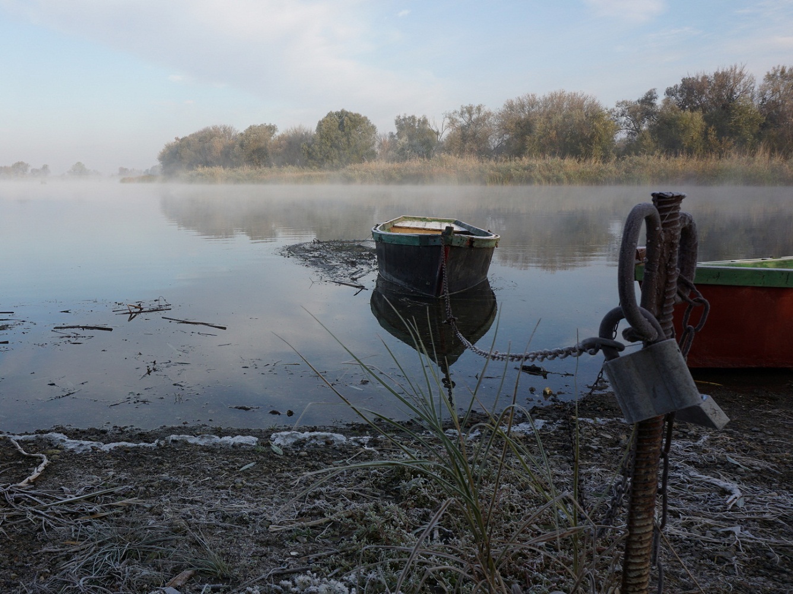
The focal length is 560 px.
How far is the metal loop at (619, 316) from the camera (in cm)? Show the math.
Opposite edges: (600, 349), (660, 326)
Actual size ≈ 16.2 cm
Size in pixels = √((660 - 600)² + (349 - 326)²) = 64 px
Distance = focal length · actual size / size in pixels = 560 · 16.2 / 64 = 141.8 cm
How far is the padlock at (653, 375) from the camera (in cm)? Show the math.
Opposite edges: (615, 395), (688, 368)
Actual size ≈ 18.2 cm
Size in pixels = √((688 - 615)² + (395 - 368)²) = 78 px
Distance = focal length · actual size / size in pixels = 560 · 18.2 / 78 = 130.7 cm
